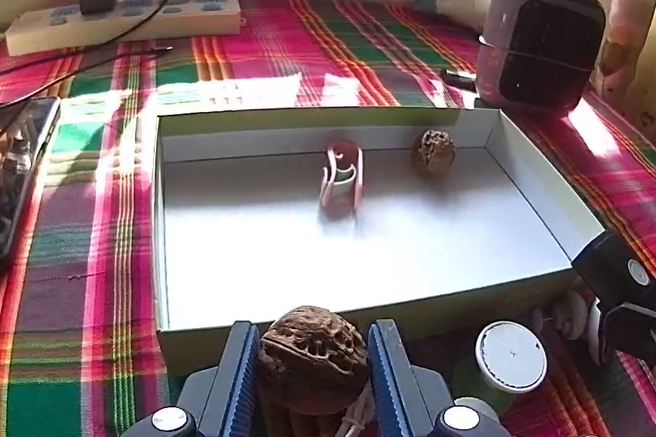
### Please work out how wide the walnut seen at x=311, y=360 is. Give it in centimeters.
2.9 cm

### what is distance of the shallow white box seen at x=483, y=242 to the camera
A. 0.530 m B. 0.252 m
B

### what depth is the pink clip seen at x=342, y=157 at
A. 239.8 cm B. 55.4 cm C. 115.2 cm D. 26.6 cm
D

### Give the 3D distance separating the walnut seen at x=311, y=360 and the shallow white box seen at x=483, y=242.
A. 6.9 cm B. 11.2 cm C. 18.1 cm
C

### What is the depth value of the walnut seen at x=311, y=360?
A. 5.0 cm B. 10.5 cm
B

